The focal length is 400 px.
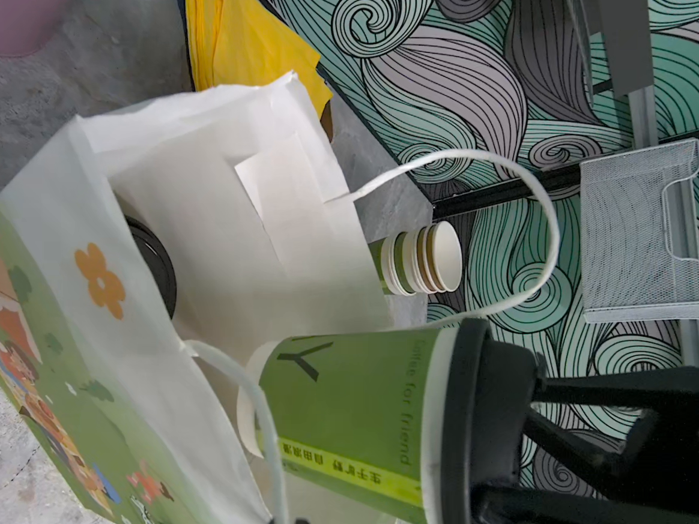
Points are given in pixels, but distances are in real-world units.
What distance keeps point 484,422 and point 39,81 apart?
41.2 cm

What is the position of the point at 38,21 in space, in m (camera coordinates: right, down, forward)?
(-0.237, -0.171, 0.290)

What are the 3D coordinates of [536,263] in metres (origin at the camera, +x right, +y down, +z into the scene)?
(0.371, 0.009, 0.905)

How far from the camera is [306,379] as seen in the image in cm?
18.0

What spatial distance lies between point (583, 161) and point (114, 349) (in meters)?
0.969

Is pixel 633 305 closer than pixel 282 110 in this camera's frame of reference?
No

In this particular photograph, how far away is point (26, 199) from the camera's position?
123 mm

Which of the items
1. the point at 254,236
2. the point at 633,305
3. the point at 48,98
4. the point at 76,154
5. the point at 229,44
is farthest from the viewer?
the point at 633,305

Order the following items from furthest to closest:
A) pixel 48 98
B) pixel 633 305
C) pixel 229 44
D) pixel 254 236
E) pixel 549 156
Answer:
pixel 549 156 > pixel 633 305 > pixel 229 44 > pixel 48 98 > pixel 254 236

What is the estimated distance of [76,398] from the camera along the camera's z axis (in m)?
0.170

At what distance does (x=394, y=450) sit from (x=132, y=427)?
10.3cm

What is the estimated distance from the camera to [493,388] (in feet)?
0.487

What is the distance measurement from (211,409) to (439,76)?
2.445 ft

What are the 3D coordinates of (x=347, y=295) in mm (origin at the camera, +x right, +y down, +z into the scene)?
(-3, 19, 230)

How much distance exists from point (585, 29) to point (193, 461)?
1.834 ft

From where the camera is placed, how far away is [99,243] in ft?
0.356

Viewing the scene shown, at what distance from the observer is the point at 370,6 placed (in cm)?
65.2

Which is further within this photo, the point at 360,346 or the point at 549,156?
the point at 549,156

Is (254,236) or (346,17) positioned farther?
(346,17)

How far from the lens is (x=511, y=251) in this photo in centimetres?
94.1

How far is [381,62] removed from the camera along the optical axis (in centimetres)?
73.6

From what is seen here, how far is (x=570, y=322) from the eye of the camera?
2.723 ft

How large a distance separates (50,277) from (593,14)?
54.8 cm
